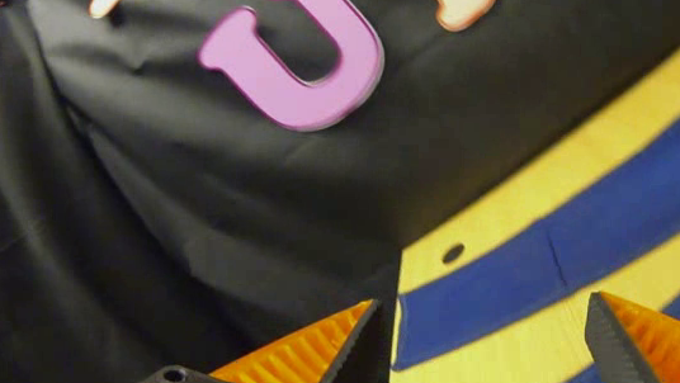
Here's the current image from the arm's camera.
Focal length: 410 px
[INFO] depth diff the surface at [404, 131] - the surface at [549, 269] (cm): 27.3
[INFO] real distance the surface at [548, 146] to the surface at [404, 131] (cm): 30.0
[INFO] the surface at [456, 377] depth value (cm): 47.2
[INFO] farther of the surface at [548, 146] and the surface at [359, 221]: surface at [359, 221]
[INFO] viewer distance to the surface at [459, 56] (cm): 67.2
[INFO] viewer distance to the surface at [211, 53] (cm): 72.3
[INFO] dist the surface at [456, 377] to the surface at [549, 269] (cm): 21.1
